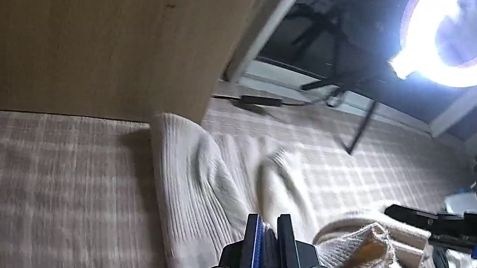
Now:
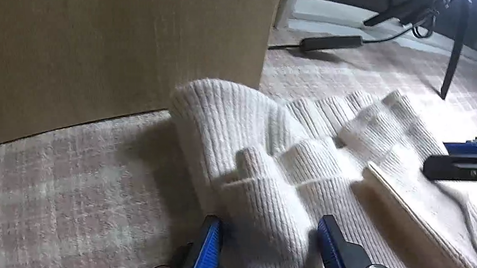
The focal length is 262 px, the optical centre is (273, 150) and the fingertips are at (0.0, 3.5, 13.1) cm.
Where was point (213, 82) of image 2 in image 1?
[175, 118]
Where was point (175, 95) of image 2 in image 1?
[154, 119]
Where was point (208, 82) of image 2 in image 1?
[171, 115]
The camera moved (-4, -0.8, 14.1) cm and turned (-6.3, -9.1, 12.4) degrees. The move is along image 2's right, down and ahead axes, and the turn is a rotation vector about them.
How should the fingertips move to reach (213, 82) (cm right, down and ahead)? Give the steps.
Same point in image 1: (175, 118)
Lens distortion: small
Corrected for the turn = (175, 118) rotated by (6.3, 9.1, -12.4) degrees = (211, 108)
Disparity in y = 108 - 82 = 26 px
Pixels from centre = 108 - 150 = -42 px
Depth = (focal length × move down - pixels from centre × move ahead) / disparity = (262 × (-0.8) - (-42) × 14.1) / 26 = (-209.6 - (-592.2)) / 26 = 382.6 / 26 = 14.7 cm
Right of the camera ≈ -3.5 cm
Down from the camera ≈ -4.0 cm
Offset = (right, down, depth) - fingertips = (-3.5, -4.0, 14.7) - (0.0, 3.5, 13.1) = (-3.5, -7.5, 1.6) cm
If I closed now, would that point be between the fingertips? no
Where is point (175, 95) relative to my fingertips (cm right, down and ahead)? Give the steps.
Same point in image 1: (154, 119)
Lens distortion: too large to triangulate
Depth by eye ≈ 14.1 cm
Right of the camera ≈ -5.6 cm
Down from the camera ≈ -3.2 cm
Offset = (right, down, depth) - fingertips = (-5.6, -3.2, 14.1) - (0.0, 3.5, 13.1) = (-5.6, -6.7, 1.0) cm
If I closed now, would that point be between the fingertips? no
